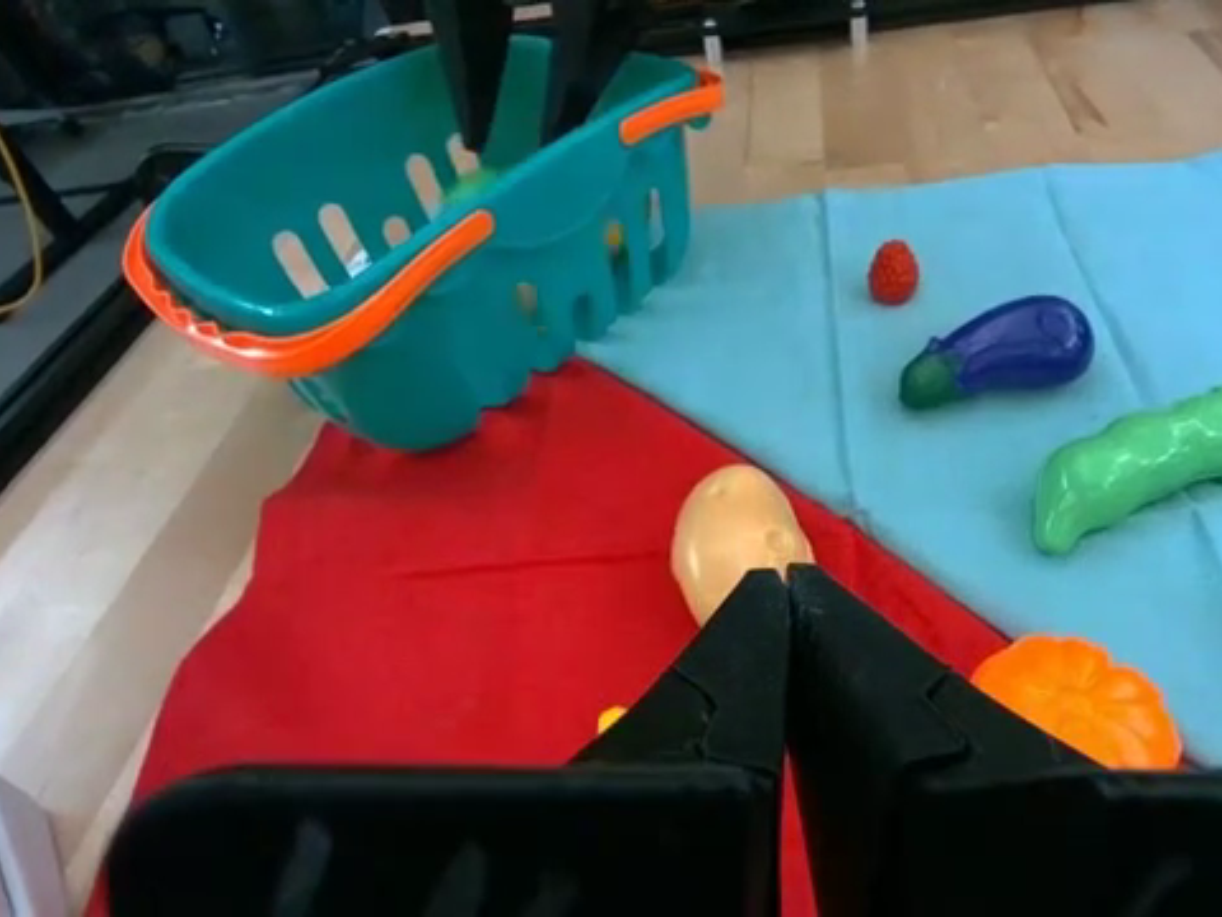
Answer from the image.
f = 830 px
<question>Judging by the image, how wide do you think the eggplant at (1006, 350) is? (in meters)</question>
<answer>0.031 m.</answer>
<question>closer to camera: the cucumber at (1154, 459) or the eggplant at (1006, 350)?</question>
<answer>The cucumber.</answer>
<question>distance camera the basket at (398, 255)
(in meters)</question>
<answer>0.265 m.</answer>
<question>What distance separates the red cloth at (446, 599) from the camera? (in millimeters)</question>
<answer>284 mm.</answer>
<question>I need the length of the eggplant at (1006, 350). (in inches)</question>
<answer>2.7 in.</answer>
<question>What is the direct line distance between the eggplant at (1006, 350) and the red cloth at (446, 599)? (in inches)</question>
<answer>8.7 in.</answer>
